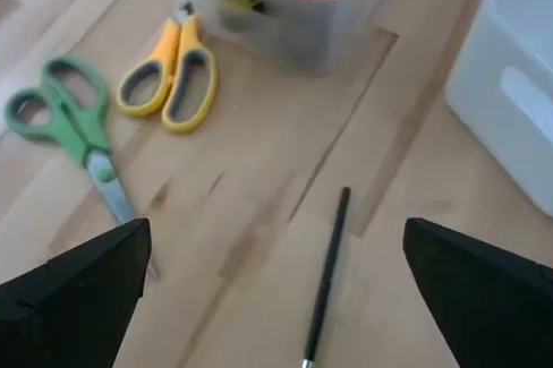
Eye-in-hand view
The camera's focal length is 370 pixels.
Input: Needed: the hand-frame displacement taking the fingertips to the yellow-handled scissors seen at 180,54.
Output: To get to the yellow-handled scissors seen at 180,54: 2.4 in to the left, 1.6 in up and 8.0 in forward.
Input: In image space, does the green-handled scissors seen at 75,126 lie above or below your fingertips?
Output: In the frame, the green-handled scissors seen at 75,126 is above the fingertips.
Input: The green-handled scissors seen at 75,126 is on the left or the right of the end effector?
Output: I'm going with left.
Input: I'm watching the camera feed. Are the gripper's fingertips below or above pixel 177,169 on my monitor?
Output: In the photo, the gripper's fingertips are below pixel 177,169.
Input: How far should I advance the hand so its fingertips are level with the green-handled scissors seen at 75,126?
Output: 6.9 in in the pointing direction.
